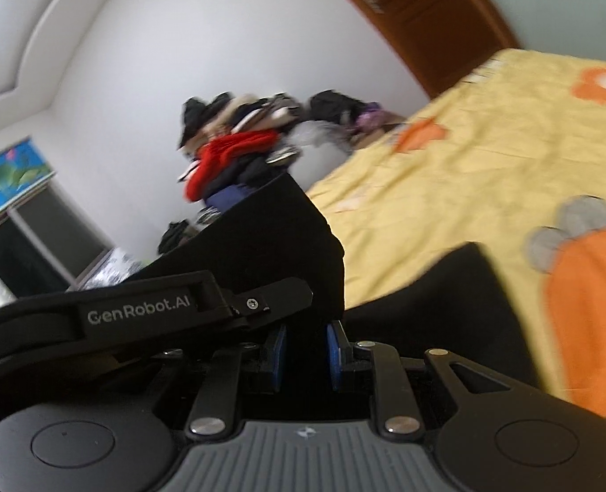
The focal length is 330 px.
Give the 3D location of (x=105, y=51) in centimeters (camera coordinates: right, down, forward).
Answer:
(-185.2, -182.3, 228.6)

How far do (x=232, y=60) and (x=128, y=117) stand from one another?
1132 millimetres

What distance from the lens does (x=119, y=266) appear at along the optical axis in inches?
93.87

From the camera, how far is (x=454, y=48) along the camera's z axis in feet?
6.20

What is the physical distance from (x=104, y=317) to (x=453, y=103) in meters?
0.57

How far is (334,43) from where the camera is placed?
2084 mm

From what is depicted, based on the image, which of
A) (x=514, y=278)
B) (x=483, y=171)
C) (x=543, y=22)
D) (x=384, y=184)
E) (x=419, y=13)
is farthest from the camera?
(x=419, y=13)

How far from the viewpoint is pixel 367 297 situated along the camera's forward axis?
300 mm

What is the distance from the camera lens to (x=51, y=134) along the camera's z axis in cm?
264.0

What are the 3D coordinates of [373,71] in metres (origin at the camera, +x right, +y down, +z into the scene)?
(0.510, -1.277, 2.144)

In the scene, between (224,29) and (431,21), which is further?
(224,29)

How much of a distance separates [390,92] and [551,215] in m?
2.35

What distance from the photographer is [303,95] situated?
2.32 metres

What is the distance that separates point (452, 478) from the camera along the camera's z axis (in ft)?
0.13

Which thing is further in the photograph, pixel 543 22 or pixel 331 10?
pixel 331 10

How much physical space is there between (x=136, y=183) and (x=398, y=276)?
3.23 metres

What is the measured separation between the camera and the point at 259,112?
202.8cm

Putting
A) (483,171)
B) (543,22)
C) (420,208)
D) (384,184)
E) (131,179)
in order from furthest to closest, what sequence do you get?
1. (131,179)
2. (543,22)
3. (384,184)
4. (420,208)
5. (483,171)

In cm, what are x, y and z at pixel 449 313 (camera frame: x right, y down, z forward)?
(9.9, 4.5, 20.6)

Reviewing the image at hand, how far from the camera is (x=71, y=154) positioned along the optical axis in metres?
2.74

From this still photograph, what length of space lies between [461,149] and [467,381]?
353 millimetres

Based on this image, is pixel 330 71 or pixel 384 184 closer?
pixel 384 184

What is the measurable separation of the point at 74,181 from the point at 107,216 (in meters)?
0.53
